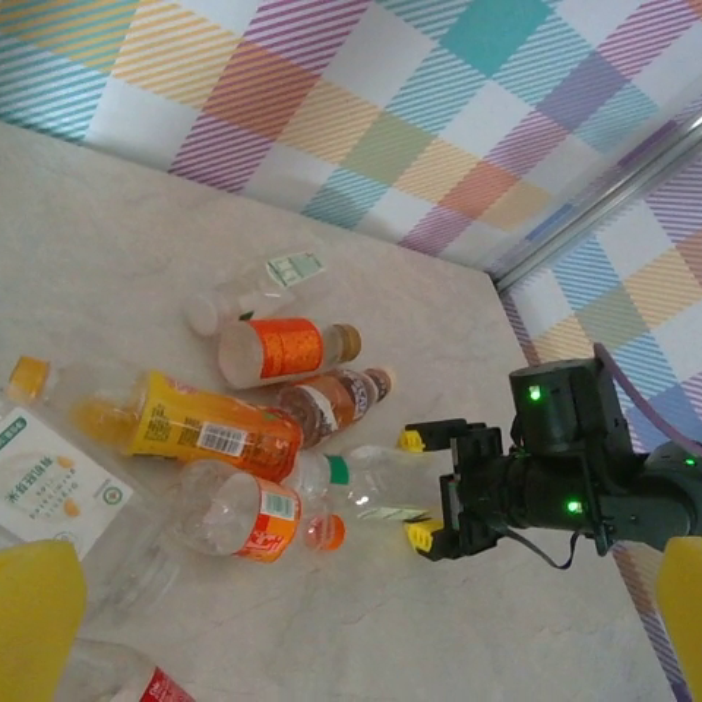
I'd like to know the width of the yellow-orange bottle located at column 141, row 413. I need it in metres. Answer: Probably around 0.056 m.
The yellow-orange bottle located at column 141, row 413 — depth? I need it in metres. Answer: About 0.383 m.
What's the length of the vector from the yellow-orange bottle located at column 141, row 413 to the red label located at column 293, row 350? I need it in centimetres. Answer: It's about 15.4 cm.
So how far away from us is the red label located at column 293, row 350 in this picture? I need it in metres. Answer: Estimated at 0.502 m.
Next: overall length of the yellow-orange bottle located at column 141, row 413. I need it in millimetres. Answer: 200 mm end to end.
